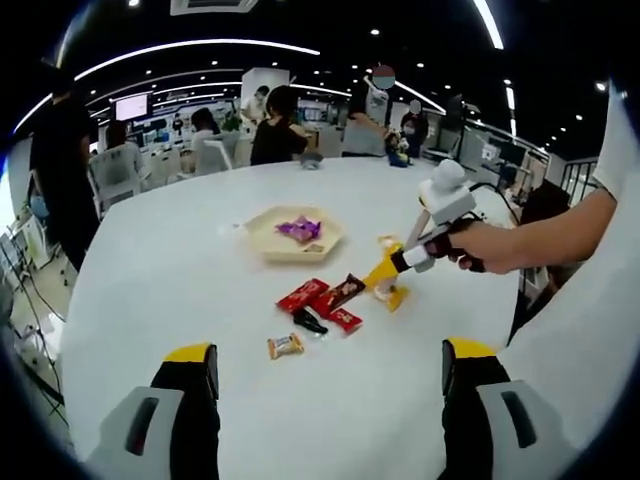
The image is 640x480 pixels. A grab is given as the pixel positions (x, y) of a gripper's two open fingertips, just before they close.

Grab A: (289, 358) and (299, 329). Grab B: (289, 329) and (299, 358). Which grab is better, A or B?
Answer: B

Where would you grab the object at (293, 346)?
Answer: [[280, 323], [298, 368]]

